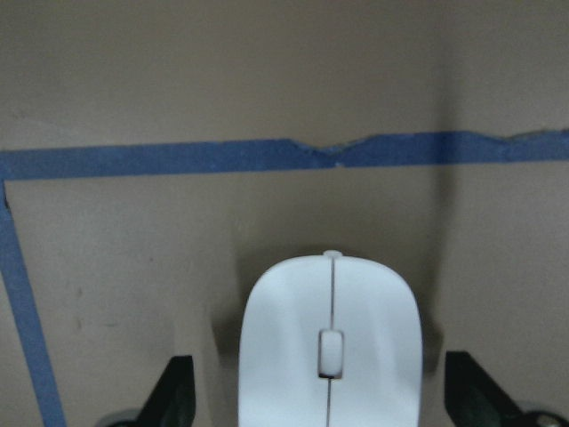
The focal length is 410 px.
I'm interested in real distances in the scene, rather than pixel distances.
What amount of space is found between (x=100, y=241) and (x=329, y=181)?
8.1cm

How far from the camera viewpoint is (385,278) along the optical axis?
12.6cm

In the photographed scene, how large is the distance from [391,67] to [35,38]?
108 millimetres

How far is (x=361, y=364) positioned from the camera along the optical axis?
4.94 inches

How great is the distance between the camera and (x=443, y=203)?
13.1 centimetres

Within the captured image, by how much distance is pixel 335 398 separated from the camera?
127mm

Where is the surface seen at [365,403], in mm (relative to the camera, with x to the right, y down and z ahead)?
(24, 58, 127)

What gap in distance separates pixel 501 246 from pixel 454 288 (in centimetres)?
2.0

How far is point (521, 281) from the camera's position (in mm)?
137

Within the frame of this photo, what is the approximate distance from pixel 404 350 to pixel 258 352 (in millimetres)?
45

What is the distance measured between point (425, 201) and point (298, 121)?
0.048 m

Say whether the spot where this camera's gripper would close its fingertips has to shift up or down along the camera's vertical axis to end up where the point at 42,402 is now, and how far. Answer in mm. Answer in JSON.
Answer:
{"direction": "down", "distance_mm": 19}

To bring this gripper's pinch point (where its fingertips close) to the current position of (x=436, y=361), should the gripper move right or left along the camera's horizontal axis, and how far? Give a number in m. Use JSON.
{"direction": "right", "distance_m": 0.042}

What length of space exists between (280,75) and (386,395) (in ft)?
0.335

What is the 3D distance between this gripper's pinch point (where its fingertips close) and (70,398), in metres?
0.100

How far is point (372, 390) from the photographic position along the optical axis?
12.6cm

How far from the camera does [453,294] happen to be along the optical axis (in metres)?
0.140

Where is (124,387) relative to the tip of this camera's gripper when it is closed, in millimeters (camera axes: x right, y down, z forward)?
(-75, 11, 2)

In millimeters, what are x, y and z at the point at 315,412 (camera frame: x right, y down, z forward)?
(9, 62, 129)

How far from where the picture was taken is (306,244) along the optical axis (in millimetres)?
139

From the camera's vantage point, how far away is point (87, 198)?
0.456 ft

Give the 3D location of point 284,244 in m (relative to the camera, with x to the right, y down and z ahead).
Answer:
(-0.001, 0.010, 0.139)
